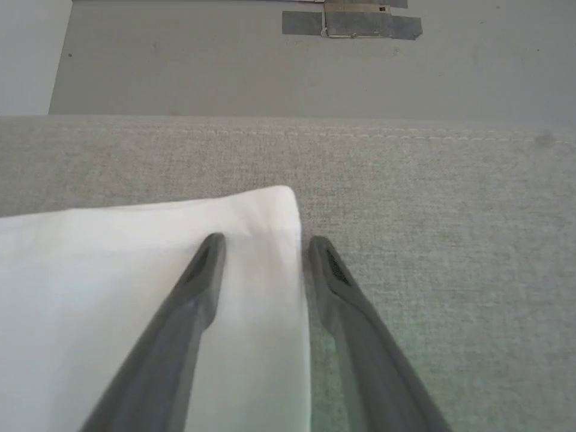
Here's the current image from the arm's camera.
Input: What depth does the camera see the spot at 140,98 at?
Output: 48.9 cm
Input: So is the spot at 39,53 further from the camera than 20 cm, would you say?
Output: yes
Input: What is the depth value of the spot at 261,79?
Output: 50.9 cm
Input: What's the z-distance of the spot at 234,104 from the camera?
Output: 50.0 cm
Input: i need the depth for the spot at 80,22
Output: 49.9 cm
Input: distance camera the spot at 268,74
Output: 51.1 cm
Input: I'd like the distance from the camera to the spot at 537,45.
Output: 57.4 cm
